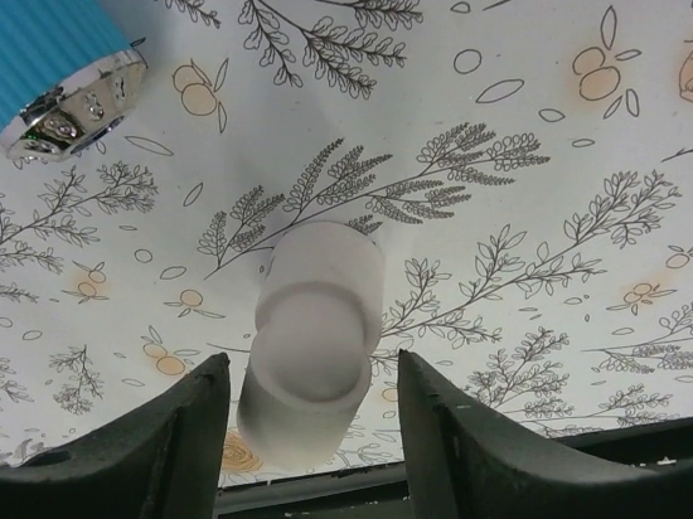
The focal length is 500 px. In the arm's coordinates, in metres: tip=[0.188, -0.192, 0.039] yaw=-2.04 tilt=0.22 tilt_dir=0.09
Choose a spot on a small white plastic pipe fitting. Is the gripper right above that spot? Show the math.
Small white plastic pipe fitting: pixel (313, 333)
Going straight down, the gripper lands at: (313, 368)
Offset right in the picture ≈ 0.002 m
Offset up in the picture ≈ 0.025 m
Picture right, in the arm's axes = (cos(yaw), sin(yaw)) = (cos(-2.04), sin(-2.04)) = (-0.452, -0.892)
Picture up, in the arm's axes = (-sin(yaw), cos(yaw)) = (0.892, -0.452)
Move = offset right * picture right + offset up * picture up = 0.002 * (-0.452, -0.892) + 0.025 * (0.892, -0.452) = (0.021, -0.013) m
Goal = tip + move = (0.188, -0.192) + (0.021, -0.013) = (0.209, -0.205) m
Length of the move = sqrt(0.021^2 + (-0.013)^2) = 0.025 m
Lined up (within 0.02 m)? 0.025 >= 0.02, so no
